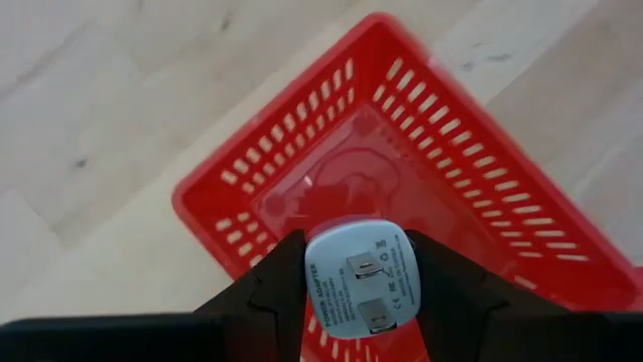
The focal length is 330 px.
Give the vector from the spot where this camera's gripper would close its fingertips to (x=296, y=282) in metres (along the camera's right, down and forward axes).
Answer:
(-0.017, 0.004, -0.032)

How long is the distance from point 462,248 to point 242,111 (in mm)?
145

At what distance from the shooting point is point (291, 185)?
17.9 cm

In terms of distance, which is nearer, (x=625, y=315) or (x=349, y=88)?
(x=625, y=315)

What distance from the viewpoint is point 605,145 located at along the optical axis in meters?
0.18

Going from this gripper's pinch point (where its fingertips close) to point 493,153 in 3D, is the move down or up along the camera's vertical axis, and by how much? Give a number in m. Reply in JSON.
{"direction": "up", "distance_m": 0.032}

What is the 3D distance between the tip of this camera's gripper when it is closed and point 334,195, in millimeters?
71

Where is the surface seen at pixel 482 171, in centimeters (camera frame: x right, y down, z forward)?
(7.3, -0.6, 14.9)

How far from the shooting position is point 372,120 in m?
0.18

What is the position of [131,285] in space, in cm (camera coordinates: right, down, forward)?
(-10.6, 5.5, 17.7)

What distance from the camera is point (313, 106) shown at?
0.491 ft

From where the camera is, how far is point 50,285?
0.18 m

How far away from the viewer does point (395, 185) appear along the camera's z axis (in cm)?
18.0

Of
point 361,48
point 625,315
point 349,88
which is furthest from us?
point 349,88

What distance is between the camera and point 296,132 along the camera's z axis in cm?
15.7

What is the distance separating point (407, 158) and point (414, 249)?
0.10 metres

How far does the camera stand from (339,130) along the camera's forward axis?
0.594 ft

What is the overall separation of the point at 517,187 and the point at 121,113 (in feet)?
0.68

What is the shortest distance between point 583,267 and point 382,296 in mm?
109

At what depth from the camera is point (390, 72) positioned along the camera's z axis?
148mm

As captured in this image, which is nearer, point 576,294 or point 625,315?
point 625,315

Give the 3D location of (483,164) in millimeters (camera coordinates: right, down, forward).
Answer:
(71, -9, 144)

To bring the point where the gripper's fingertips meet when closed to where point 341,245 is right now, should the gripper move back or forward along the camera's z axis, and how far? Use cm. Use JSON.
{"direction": "back", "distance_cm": 2.5}

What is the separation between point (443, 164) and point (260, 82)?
11.0 cm

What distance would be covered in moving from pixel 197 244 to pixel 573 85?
9.14 inches

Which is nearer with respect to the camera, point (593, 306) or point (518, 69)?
point (593, 306)

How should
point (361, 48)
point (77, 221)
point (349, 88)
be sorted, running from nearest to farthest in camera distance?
1. point (361, 48)
2. point (349, 88)
3. point (77, 221)
